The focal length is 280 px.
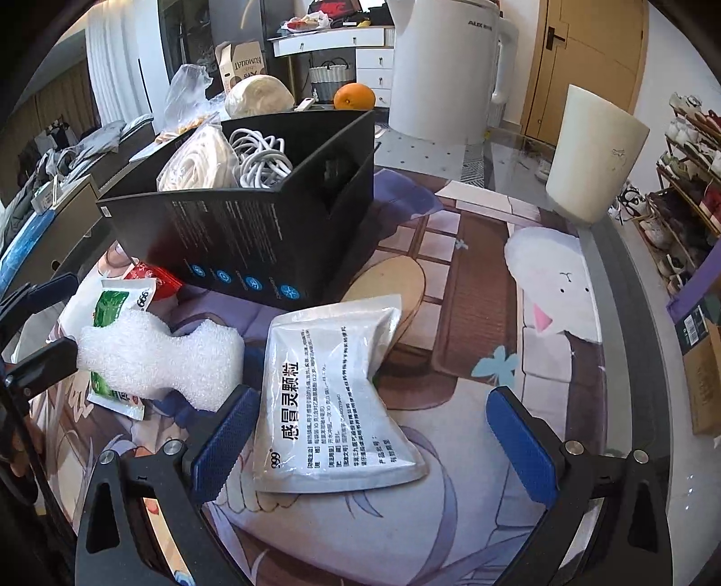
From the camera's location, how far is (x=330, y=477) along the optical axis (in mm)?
88

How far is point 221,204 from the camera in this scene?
9.1cm

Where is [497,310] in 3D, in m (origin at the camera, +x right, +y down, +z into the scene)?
(0.069, -0.001, 0.145)

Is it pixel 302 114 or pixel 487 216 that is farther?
pixel 487 216

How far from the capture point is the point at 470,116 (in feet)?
0.90

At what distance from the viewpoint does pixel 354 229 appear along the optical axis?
172 mm

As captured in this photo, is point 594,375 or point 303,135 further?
point 303,135

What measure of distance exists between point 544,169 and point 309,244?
34.9 centimetres

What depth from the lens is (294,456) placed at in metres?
0.09

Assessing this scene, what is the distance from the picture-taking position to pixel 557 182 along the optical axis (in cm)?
19.9

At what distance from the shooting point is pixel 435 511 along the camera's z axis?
0.09 meters

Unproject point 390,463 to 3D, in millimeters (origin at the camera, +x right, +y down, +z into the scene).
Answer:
(6, 56, 92)

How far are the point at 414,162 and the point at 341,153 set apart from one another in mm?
169

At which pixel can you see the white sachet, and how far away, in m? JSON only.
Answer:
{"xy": [334, 397], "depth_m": 0.102}

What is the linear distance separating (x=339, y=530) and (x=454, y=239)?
0.589 feet

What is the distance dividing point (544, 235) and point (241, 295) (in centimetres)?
22.4

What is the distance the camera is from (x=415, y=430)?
0.11 m

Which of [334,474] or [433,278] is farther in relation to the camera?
[433,278]
